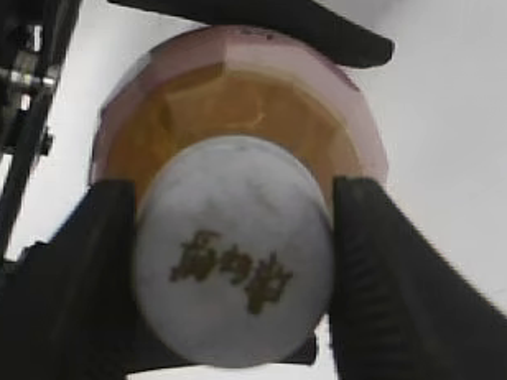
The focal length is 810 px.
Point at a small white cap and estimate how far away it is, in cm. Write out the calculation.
Location: (234, 267)
Edge pixels: (233, 137), (233, 367)
Apparent size = 367 - 137 = 230 px
True size: about 3.1 cm
Distance = focal length * true size / apparent size = 810 * 3.1 / 230 = 10.9 cm
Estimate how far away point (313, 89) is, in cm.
16.4
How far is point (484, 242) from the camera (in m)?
0.335
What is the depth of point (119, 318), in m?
0.101
